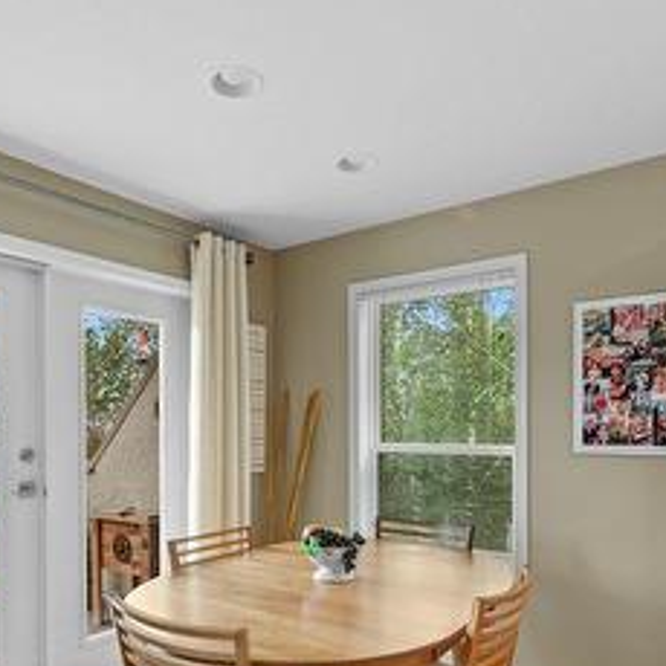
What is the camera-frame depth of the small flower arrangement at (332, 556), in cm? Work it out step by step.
Edge pixels: (300, 542), (366, 542)
True size across the view ≈ 22.6 cm
Size in pixels = 366 - 300 = 66 px
Focal length ≈ 630 px
Depth = focal length * true size / size in pixels = 630 * 22.6 / 66 = 215.7 cm
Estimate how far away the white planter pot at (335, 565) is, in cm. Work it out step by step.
Edge pixels: (312, 571), (355, 571)
True size across the view ≈ 14.6 cm
Size in pixels = 355 - 312 = 43 px
Depth = focal length * true size / size in pixels = 630 * 14.6 / 43 = 213.9 cm
